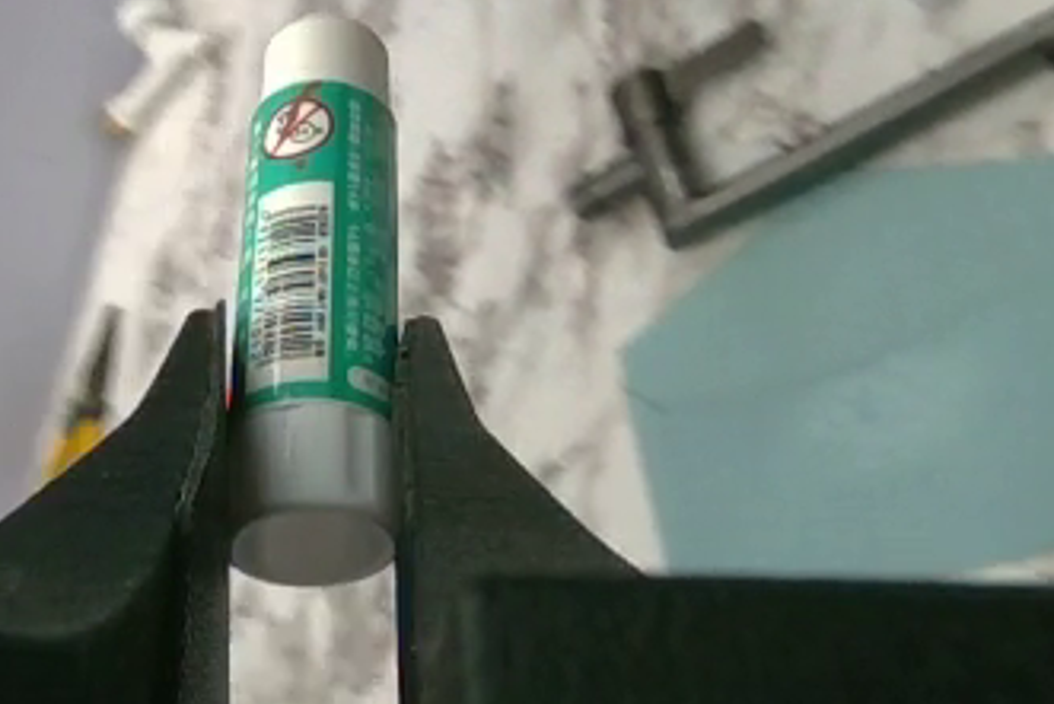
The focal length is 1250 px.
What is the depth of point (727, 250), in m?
0.55
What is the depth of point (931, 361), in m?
0.48
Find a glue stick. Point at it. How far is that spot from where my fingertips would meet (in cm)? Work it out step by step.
Where the fingertips would meet: at (326, 346), depth ≈ 14.9 cm
Glue stick: at (313, 329), depth ≈ 13.6 cm
Forward = object depth - fingertip depth = 13.6 - 14.9 = -1.3 cm
Right of the fingertips ≈ -0.1 cm
Down from the fingertips ≈ -0.3 cm
Distance = sqrt(forward^2 + right^2 + down^2) = sqrt((-1.3)^2 + (-0.1)^2 + (-0.3)^2) = 1.3 cm
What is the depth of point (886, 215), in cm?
50.8
